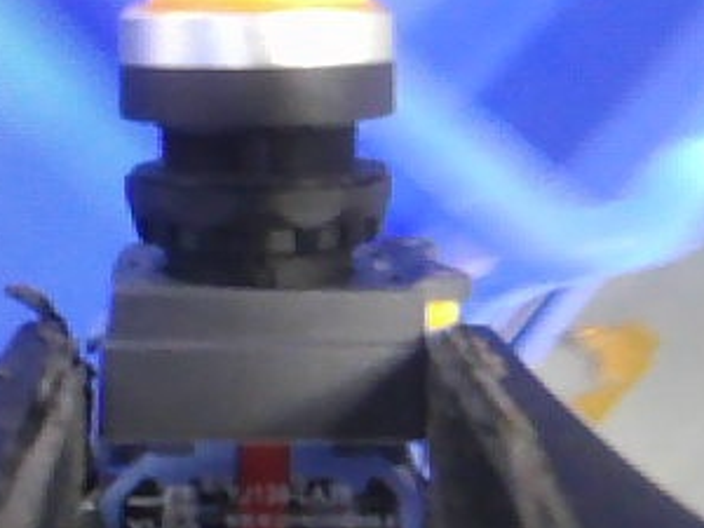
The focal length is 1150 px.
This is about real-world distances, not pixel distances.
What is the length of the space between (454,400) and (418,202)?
17.1 centimetres

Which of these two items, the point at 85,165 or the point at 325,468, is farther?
the point at 85,165

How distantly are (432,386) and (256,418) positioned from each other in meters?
0.017

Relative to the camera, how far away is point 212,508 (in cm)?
11.8

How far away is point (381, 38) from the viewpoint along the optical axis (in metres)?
0.111

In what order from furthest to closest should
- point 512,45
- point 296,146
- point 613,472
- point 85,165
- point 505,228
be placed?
point 512,45 → point 505,228 → point 85,165 → point 296,146 → point 613,472

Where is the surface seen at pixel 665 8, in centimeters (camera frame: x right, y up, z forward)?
(12.7, 10.4, 47.4)

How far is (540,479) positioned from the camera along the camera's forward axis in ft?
0.295

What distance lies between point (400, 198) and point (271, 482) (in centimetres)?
16.6

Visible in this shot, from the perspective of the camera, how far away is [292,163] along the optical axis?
4.47 inches

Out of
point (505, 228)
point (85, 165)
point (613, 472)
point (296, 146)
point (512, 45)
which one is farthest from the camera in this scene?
point (512, 45)

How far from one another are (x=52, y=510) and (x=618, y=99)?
0.390 meters

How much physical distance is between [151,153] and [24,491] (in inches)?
5.87

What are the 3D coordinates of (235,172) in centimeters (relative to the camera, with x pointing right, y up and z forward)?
(-1.1, 0.9, 11.3)

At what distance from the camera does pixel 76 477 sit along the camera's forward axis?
0.112 metres

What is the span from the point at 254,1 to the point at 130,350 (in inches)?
1.41

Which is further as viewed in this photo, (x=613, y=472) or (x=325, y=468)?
(x=325, y=468)

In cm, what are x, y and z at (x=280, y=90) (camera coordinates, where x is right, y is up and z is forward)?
(-0.7, 1.6, 10.6)

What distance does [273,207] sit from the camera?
4.43 inches

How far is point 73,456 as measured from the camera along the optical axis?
109 mm

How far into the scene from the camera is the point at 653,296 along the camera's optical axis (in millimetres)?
1289

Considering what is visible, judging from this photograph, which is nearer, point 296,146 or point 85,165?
point 296,146

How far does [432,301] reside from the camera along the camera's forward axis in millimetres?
115
